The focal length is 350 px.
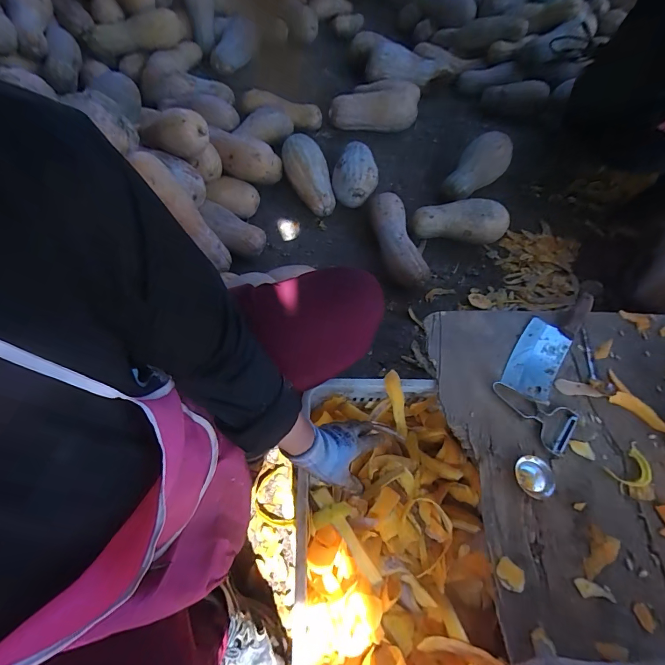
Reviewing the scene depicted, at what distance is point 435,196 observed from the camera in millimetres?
1286

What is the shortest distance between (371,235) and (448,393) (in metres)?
0.670

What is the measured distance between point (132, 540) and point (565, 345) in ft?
2.437

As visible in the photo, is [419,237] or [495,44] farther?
[495,44]

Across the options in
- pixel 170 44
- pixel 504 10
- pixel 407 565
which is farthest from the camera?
pixel 170 44

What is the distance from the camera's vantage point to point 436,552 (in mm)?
612

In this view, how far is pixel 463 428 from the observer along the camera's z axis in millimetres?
613

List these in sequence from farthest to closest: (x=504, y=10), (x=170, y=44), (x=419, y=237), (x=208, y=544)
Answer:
(x=170, y=44)
(x=504, y=10)
(x=419, y=237)
(x=208, y=544)

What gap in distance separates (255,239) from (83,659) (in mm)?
955

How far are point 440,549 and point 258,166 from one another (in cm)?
116.0

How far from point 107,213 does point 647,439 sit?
81.4 centimetres

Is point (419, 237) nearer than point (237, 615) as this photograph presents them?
No

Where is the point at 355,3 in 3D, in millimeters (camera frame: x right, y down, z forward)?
(109, -1554, 1673)

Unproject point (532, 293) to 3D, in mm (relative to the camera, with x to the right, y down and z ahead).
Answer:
(617, -122, 1094)

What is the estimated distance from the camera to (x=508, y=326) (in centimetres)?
70.3

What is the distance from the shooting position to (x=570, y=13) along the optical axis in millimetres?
1379

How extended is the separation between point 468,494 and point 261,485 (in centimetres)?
44.2

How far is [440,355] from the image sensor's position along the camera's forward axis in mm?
684

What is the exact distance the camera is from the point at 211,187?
1125mm

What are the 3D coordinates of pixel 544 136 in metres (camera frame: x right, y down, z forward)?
(0.785, -0.726, 1.311)

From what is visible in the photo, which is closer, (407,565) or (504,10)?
(407,565)

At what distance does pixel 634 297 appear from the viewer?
1113 millimetres

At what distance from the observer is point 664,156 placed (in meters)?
1.057
